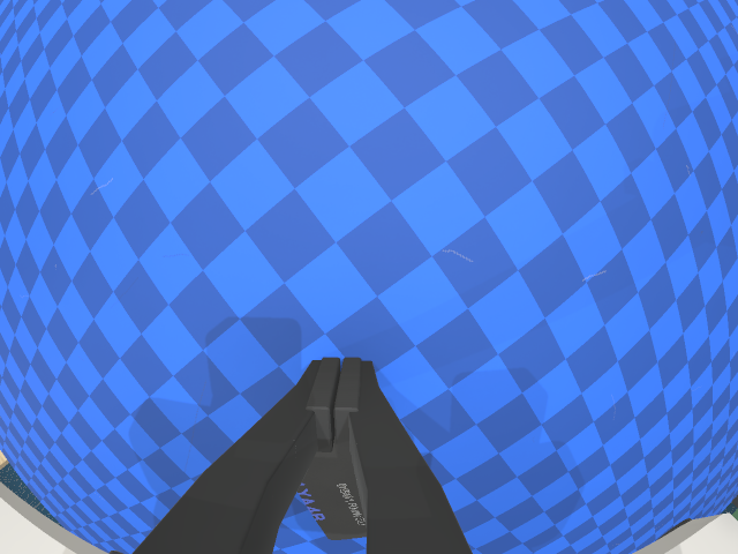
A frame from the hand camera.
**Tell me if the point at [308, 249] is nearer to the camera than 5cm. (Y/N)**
N

